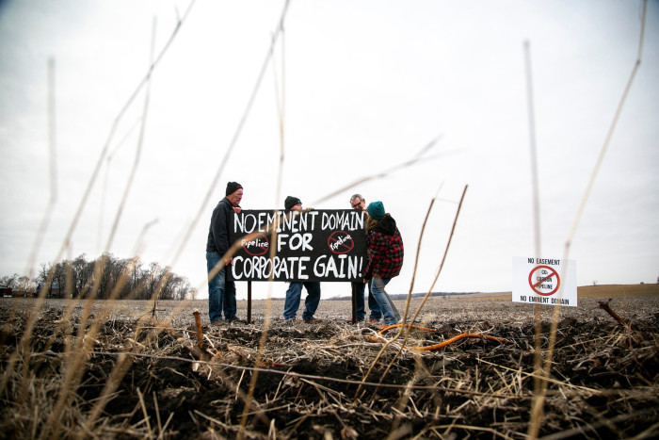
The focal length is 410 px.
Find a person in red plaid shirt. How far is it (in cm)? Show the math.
Location: (382, 257)
Opposite edges: (379, 202), (387, 324)
Span in the image = √((387 − 379)² + (324 − 202)²) = 122 px
Actual span ≈ 143.9 cm
Distance from the camera = focal length × actual span / span in the image = 410 × 143.9 / 122 = 483.6 cm
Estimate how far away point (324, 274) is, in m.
5.433
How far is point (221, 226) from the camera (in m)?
5.427
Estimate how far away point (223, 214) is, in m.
5.485
